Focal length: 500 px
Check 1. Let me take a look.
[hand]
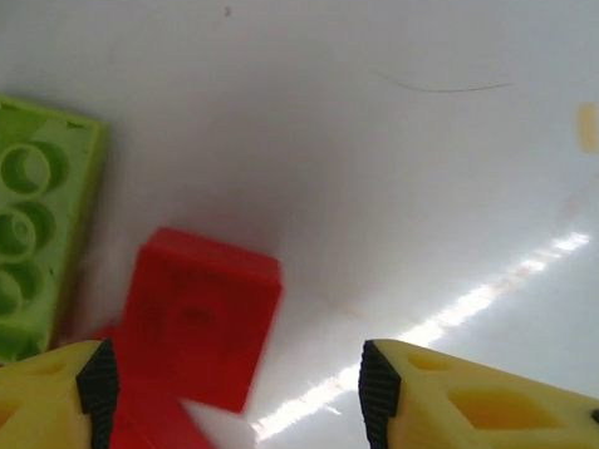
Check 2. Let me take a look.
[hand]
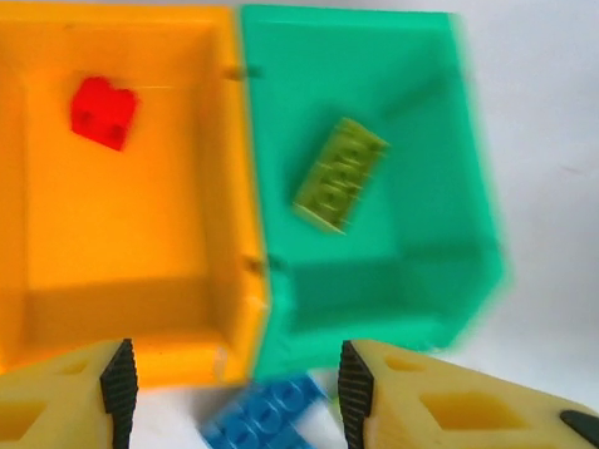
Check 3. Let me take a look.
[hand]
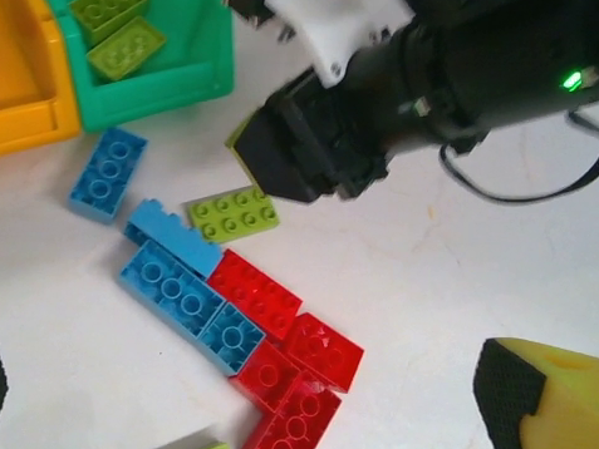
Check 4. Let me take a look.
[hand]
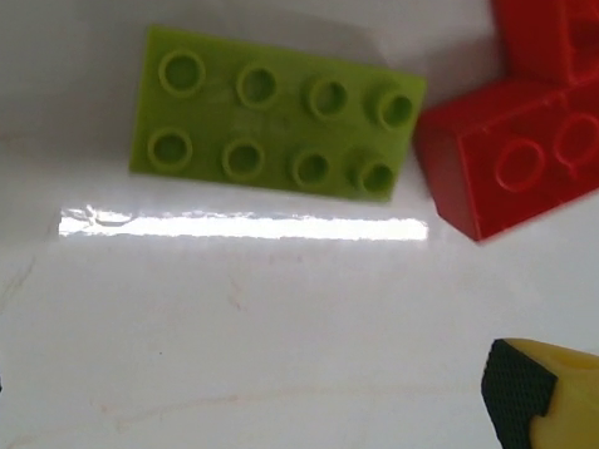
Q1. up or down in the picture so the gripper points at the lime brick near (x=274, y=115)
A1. up

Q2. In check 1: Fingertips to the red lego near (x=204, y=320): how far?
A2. 0.7 inches

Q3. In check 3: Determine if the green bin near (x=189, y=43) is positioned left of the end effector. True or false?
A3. true

